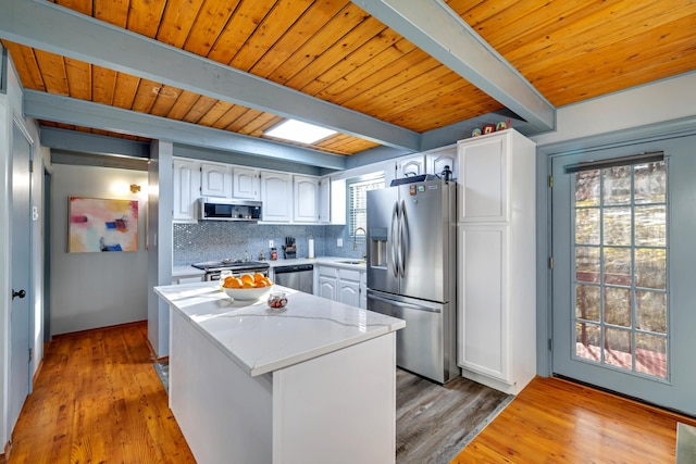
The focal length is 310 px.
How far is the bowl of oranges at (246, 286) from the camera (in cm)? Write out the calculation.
Edge pixels: (221, 287), (272, 284)
True span ≈ 30.5 cm
Span in pixels = √((272 - 221)² + (287 - 284)²) = 51 px
Distance from the camera = focal length · true span / span in pixels = 310 · 30.5 / 51 = 185.4 cm
